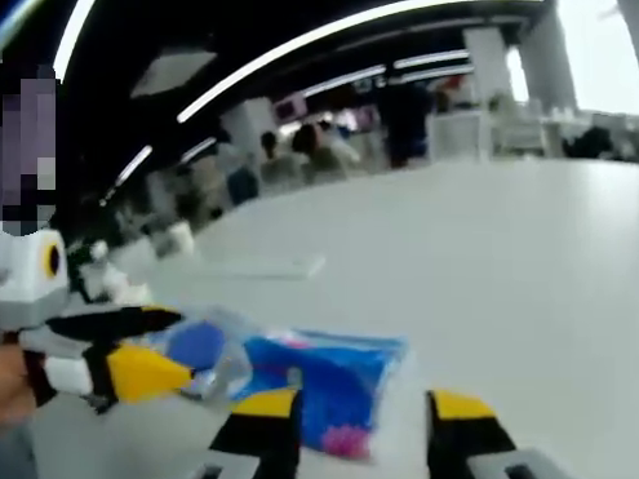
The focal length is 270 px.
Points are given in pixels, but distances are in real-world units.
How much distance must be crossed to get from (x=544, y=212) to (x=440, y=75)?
540.5cm

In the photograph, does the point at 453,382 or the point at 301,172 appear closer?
the point at 453,382

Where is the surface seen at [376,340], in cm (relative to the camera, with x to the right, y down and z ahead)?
(5.0, 9.1, 23.2)

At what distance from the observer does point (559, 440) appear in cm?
8.2

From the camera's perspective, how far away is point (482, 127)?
5.184ft

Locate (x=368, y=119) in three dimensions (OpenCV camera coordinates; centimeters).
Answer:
(56.2, -151.0, 315.7)

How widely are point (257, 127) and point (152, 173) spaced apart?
8.041 feet

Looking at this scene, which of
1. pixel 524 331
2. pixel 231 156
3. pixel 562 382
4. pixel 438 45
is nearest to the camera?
pixel 562 382

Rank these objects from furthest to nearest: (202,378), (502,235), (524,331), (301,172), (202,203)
(202,203)
(301,172)
(502,235)
(202,378)
(524,331)

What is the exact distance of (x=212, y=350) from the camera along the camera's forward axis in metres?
0.279

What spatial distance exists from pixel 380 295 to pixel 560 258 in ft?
0.746

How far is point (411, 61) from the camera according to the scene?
168.67 inches

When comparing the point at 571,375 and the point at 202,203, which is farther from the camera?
the point at 202,203

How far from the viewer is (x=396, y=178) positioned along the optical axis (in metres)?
0.772

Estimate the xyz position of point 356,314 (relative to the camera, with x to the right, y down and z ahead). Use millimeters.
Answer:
(39, 78, 278)

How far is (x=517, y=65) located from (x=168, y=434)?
6145mm

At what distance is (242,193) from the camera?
3.707m

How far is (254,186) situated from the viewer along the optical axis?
3.676 meters

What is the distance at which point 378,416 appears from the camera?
0.529ft

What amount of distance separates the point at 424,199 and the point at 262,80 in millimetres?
5464

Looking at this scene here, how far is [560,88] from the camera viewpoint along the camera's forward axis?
248.3cm

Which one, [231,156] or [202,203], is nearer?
[231,156]

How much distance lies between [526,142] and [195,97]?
5124 millimetres
